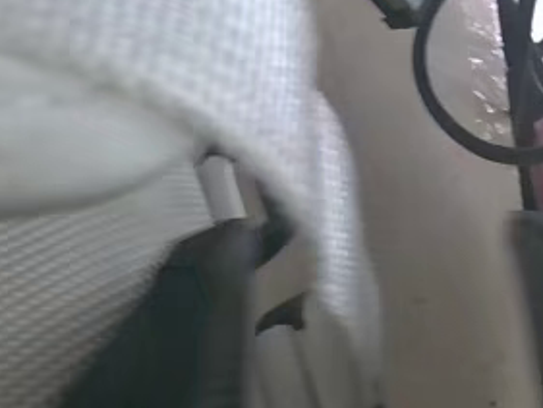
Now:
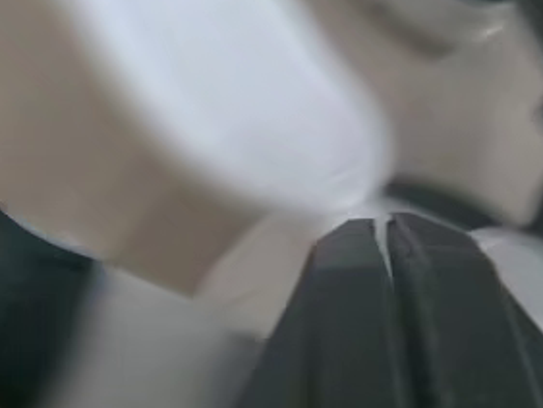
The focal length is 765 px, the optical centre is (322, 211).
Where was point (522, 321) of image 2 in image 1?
on the gripper
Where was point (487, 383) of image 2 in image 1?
on the gripper
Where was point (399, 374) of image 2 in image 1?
on the gripper
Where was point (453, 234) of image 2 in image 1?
on the gripper
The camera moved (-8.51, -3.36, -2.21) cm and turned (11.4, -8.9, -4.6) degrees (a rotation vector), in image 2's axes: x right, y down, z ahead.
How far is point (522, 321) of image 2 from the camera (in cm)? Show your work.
In image 1: it moves with the camera, so can't triangulate
Depth ≈ 7.0 cm
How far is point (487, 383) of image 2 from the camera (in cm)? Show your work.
In image 1: it moves with the camera, so can't triangulate
Depth ≈ 6.1 cm
